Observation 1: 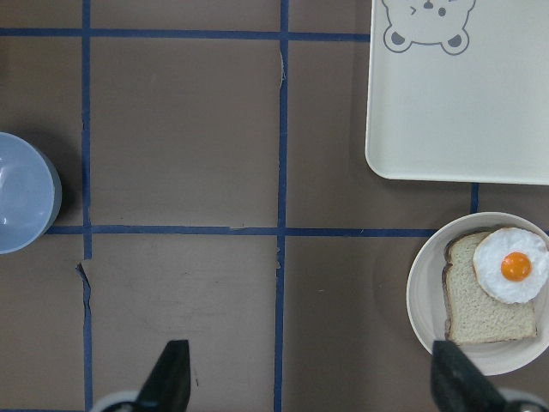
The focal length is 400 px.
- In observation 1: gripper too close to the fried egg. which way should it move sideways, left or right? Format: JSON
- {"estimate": "left"}
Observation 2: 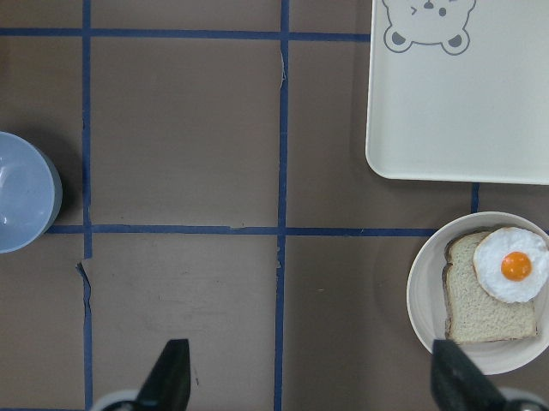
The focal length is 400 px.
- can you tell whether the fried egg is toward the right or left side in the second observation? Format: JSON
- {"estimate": "right"}
